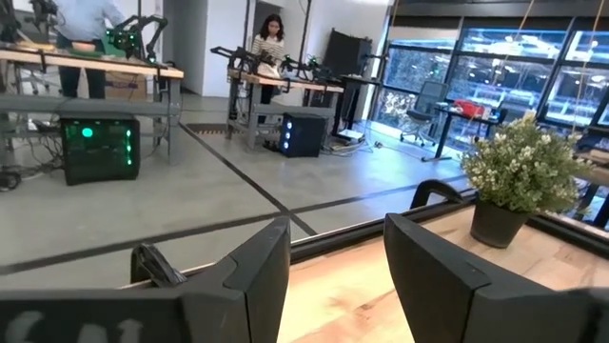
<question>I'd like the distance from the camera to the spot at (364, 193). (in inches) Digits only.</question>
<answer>114.0</answer>
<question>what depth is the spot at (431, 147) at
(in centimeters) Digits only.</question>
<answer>465.2</answer>
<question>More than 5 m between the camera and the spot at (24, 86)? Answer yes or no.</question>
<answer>No</answer>
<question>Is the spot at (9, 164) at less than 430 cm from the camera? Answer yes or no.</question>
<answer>Yes</answer>
